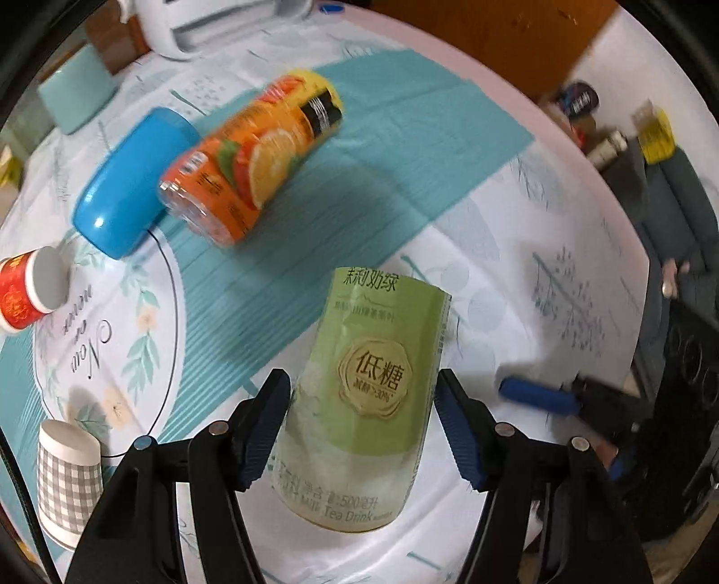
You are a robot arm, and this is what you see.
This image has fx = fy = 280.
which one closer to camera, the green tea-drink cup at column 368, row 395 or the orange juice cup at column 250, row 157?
green tea-drink cup
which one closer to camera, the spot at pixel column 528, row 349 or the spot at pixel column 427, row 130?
spot at pixel column 528, row 349
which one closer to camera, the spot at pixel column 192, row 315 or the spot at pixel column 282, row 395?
spot at pixel column 282, row 395
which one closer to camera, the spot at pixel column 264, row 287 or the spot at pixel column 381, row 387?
spot at pixel column 381, row 387
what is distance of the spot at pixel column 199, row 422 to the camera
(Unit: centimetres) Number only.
13.7
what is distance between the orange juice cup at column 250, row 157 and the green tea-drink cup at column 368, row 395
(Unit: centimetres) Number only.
12.9
